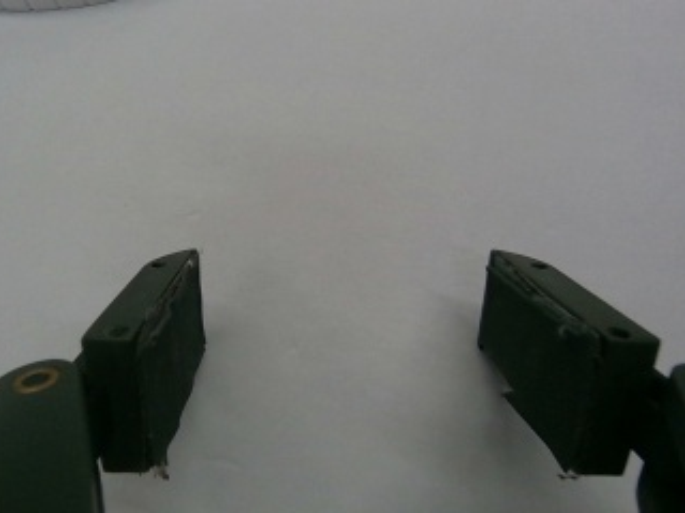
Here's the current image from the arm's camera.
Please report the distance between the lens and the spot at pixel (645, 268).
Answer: 12.9 centimeters.
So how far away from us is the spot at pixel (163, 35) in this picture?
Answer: 16.0 centimeters.
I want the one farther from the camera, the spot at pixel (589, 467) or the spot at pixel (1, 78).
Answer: The spot at pixel (1, 78).
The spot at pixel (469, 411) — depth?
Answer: 10.5 centimeters.
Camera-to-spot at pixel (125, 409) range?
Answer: 6.2 centimeters.
